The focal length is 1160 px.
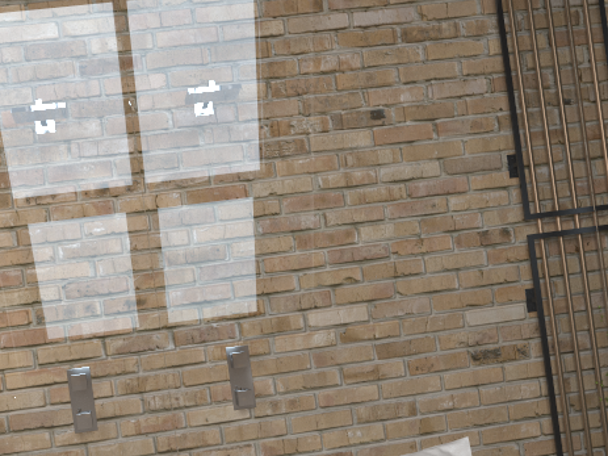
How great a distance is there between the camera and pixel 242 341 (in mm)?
3519

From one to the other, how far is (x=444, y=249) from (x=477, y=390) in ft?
1.49

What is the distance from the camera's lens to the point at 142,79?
3.55m

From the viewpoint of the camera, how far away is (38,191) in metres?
3.47

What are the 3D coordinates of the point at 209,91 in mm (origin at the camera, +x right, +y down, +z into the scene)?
(-289, -412, 3584)

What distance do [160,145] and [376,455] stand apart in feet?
3.78

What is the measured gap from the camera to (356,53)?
3.67 metres

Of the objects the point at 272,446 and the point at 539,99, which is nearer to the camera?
the point at 272,446

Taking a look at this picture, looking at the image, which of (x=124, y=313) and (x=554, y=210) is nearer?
(x=124, y=313)

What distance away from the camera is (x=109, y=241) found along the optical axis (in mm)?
3486

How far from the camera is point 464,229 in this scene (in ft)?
12.0

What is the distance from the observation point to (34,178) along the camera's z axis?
3.47 metres

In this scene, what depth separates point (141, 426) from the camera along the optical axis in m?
3.44

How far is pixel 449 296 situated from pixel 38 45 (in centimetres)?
146

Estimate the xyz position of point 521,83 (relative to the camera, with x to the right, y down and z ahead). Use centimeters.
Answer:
(68, -45, 375)

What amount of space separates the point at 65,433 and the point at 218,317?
57cm

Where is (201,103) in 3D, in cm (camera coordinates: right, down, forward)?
(-31, -38, 358)

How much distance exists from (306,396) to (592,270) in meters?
1.00

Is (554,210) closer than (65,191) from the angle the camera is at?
No

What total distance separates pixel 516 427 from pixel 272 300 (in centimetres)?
87

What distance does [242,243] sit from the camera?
11.7ft
